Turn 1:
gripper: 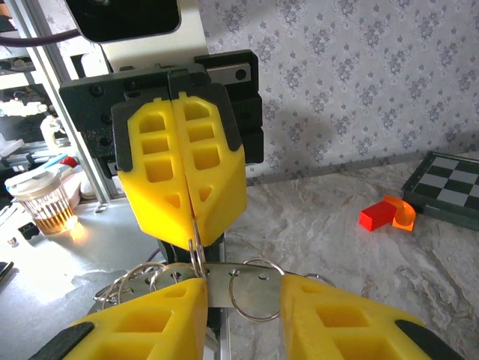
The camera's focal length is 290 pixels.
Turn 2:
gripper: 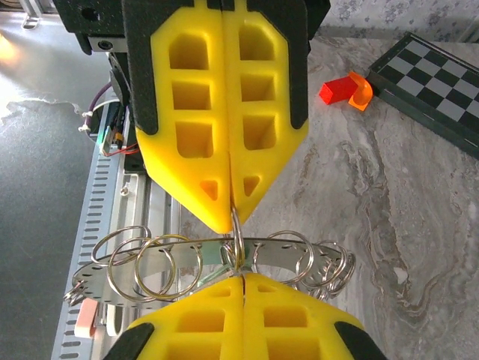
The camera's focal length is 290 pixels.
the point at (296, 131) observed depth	8.9 cm.
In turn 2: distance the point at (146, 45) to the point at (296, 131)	4.8 cm.
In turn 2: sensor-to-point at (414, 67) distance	55.7 cm.
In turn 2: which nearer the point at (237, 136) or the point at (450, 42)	The point at (237, 136).
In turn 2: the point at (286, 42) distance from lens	8.6 cm.
